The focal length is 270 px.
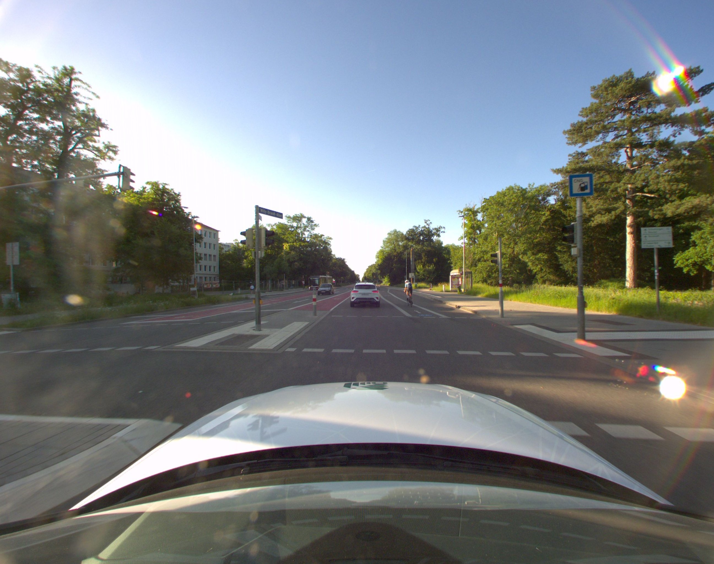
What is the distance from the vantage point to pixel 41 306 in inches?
639

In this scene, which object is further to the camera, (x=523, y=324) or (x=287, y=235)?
(x=287, y=235)

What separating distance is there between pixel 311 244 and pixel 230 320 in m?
64.9

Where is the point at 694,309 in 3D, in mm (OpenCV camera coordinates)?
(10896, 932, 8747)

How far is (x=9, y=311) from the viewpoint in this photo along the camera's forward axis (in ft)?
48.9

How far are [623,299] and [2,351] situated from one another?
69.2 feet

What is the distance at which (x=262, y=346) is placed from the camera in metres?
6.39

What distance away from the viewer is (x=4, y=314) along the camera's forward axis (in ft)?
47.9

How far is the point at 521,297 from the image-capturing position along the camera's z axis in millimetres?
18453

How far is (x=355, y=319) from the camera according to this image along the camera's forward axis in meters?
10.9

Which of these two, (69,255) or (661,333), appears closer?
(661,333)

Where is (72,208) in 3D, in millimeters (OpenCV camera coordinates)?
(-21018, -5147, 19413)

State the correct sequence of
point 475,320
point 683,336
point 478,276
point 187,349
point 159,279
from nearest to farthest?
point 187,349, point 683,336, point 475,320, point 159,279, point 478,276

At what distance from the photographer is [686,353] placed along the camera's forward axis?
214 inches

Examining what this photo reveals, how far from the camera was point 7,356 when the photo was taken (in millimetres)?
6418

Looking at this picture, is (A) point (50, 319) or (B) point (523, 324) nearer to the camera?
(B) point (523, 324)

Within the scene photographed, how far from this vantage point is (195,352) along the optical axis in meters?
5.90

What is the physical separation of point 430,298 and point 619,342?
18564 millimetres

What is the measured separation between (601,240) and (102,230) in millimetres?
59737

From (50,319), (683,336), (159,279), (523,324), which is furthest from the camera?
(159,279)

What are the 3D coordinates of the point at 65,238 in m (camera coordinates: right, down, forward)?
(-21.30, -2.94, 19.20)

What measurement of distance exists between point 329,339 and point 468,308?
32.0 ft

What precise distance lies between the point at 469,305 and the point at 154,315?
63.0ft
